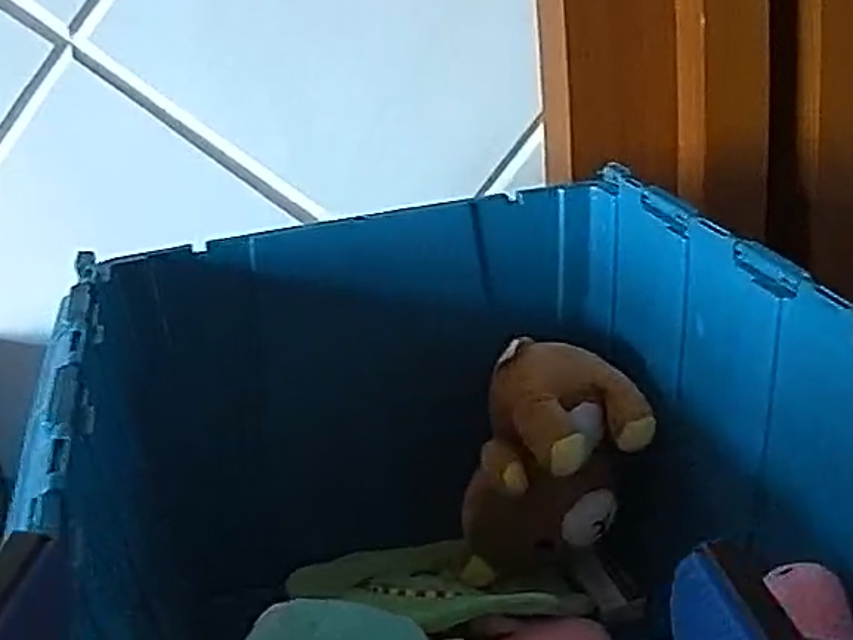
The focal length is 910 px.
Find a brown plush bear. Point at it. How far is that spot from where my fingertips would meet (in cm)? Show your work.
Where the fingertips would meet: pixel (373, 555), depth ≈ 12.9 cm
Brown plush bear: pixel (559, 401), depth ≈ 58.0 cm
Forward = object depth − fingertip depth = 58.0 − 12.9 = 45.1 cm
Right of the fingertips ≈ 12.4 cm
Down from the fingertips ≈ 2.6 cm
Total distance = √(forward² + right² + down²) = √(45.1² + 12.4² + 2.6²) = 46.8 cm
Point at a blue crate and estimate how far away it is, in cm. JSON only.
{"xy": [247, 408], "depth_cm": 67.0}
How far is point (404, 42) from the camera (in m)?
0.856
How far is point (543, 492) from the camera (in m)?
0.595
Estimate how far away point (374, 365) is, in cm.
68.1
